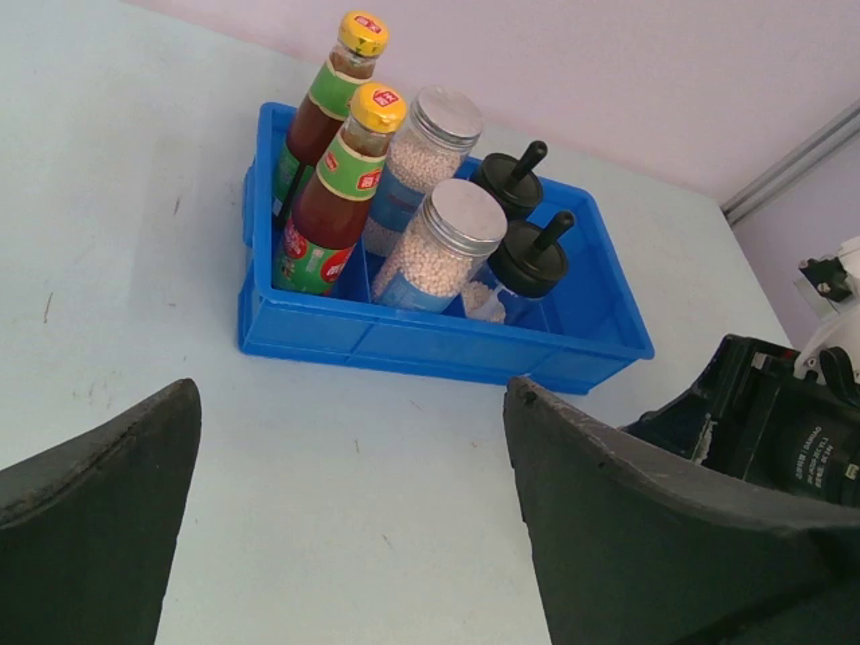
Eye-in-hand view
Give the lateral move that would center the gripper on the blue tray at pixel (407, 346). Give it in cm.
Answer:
Something like 4.1 cm to the right.
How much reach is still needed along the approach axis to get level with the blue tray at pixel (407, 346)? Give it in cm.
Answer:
19.0 cm from the fingertips.
